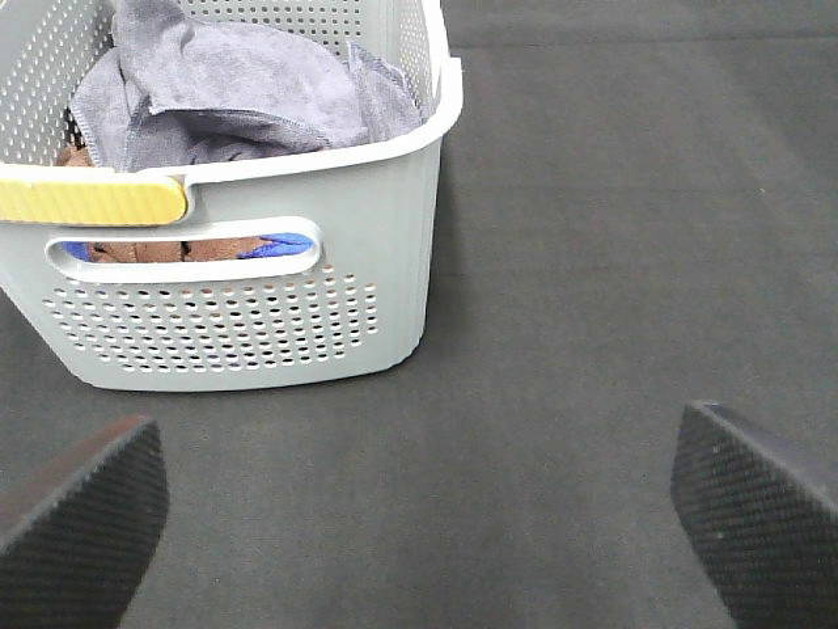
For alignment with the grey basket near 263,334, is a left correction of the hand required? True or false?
true
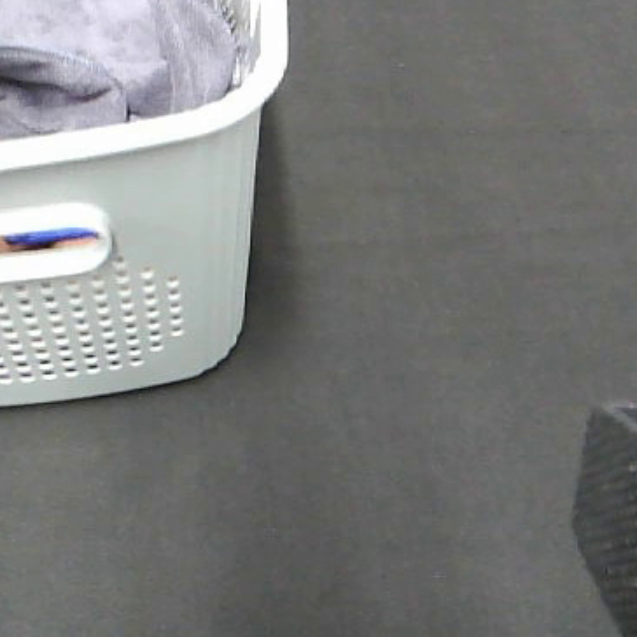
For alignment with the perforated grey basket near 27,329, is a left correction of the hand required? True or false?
true
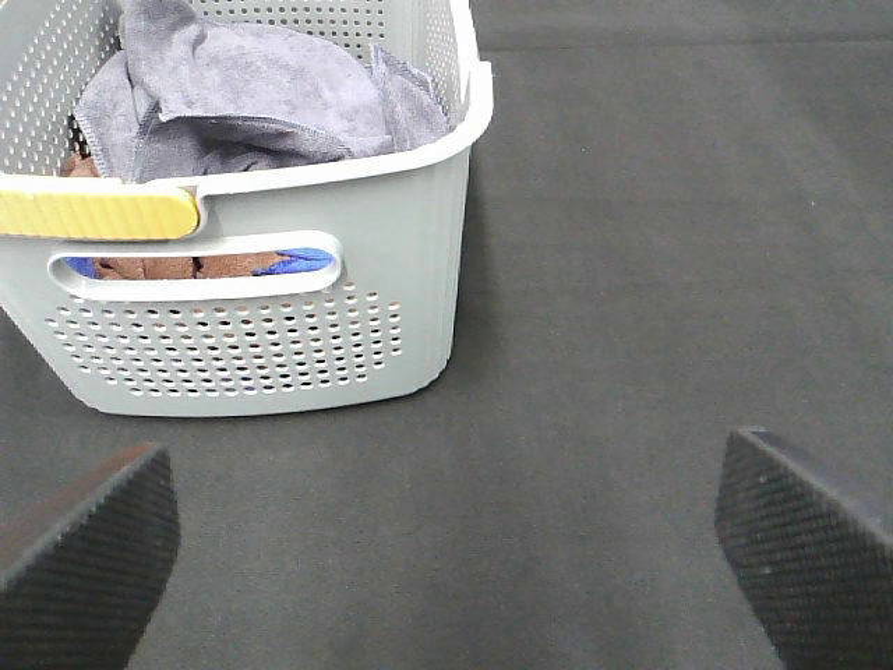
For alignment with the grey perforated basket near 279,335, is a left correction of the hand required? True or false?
true
